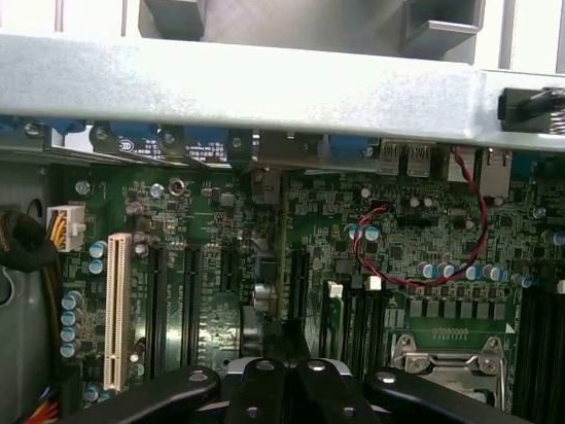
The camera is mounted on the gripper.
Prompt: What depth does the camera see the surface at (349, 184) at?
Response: 24.1 centimetres

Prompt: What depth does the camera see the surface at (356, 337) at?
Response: 24.6 centimetres

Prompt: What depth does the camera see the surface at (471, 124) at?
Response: 8.8 centimetres

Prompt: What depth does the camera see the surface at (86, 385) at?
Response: 23.0 centimetres

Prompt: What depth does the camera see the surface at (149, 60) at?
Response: 8.0 centimetres

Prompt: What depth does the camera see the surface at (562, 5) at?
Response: 27.2 centimetres

